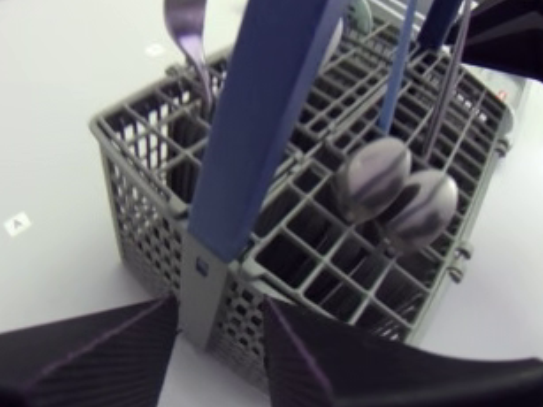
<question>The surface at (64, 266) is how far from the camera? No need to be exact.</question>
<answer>Somewhere near 23 centimeters.</answer>
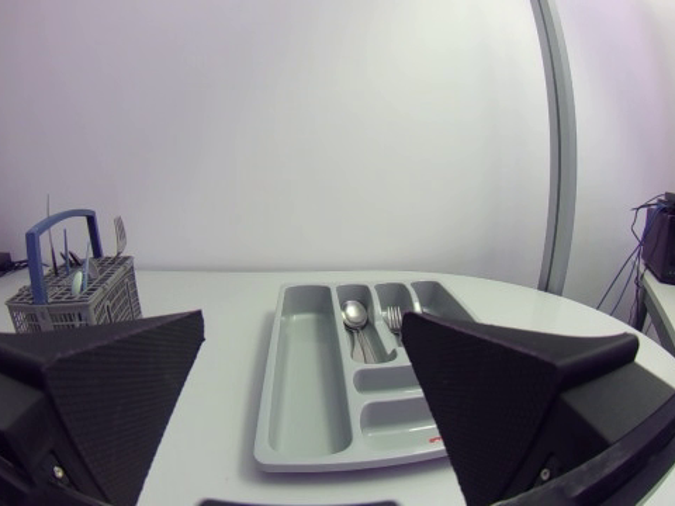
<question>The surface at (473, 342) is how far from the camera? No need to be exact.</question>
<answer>Somewhere near 6 centimeters.</answer>
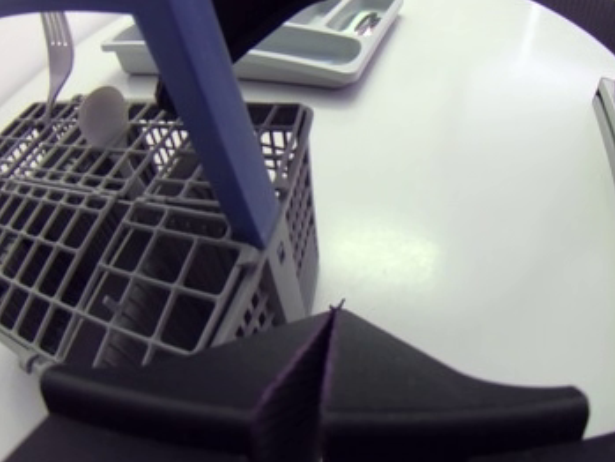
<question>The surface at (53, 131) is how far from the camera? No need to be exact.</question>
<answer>Somewhere near 20 centimeters.</answer>
